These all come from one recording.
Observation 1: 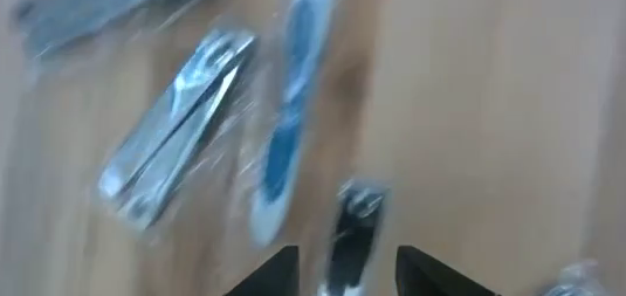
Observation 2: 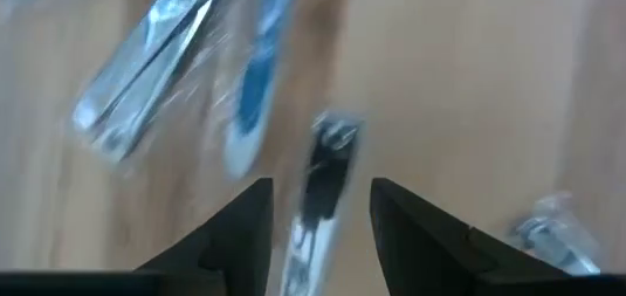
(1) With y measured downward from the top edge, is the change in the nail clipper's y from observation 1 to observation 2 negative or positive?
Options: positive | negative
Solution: negative
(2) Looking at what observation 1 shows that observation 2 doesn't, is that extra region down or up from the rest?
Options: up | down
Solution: up
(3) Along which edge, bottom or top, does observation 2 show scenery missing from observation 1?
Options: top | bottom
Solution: bottom
